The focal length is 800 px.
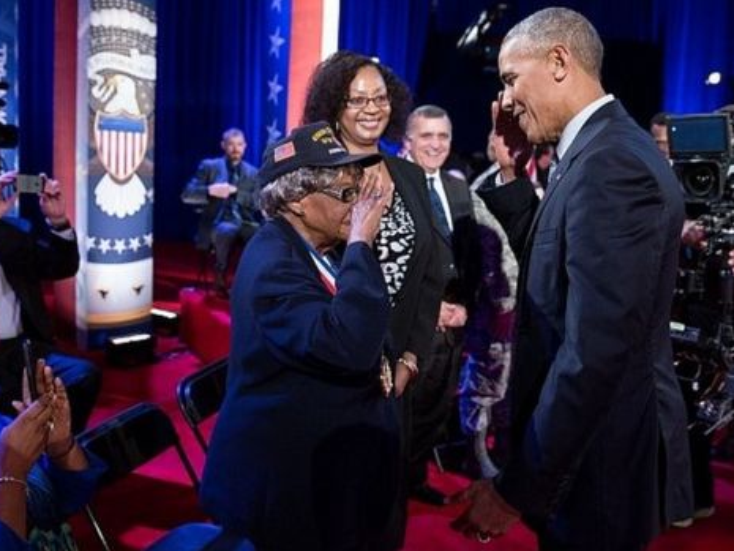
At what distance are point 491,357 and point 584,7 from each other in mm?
10201

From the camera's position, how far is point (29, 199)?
1099 cm

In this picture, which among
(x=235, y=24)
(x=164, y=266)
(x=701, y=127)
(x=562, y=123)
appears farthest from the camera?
(x=235, y=24)

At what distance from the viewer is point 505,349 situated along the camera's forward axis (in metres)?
3.67

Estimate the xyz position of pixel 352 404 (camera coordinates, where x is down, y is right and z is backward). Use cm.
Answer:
(28, -3, -175)

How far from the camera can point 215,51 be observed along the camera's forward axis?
494 inches

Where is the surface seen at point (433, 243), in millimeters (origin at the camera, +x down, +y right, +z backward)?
(-101, 212, -2580)

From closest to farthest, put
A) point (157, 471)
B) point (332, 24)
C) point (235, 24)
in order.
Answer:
point (157, 471) < point (332, 24) < point (235, 24)

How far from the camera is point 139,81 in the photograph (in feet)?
18.1

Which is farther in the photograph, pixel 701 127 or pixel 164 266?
pixel 164 266

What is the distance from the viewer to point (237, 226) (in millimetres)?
7680

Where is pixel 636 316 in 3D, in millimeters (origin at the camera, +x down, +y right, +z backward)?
(70, 461, -1385)

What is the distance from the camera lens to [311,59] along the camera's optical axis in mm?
6181

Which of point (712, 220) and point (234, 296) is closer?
point (234, 296)

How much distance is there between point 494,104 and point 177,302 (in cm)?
615

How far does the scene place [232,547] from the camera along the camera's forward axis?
1579 millimetres

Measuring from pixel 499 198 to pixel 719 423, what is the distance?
1.04m

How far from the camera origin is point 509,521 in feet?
4.73

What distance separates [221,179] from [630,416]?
6981 mm

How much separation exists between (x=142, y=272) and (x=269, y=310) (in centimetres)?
443

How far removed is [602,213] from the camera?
1373mm

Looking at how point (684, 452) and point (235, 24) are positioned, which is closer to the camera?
point (684, 452)

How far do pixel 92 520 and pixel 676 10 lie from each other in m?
12.5
